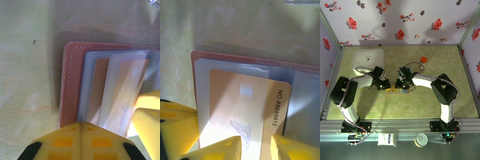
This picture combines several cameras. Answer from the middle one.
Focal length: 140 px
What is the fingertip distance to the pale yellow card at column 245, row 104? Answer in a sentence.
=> The separation between the fingertips and the pale yellow card at column 245, row 104 measures 1.0 in.
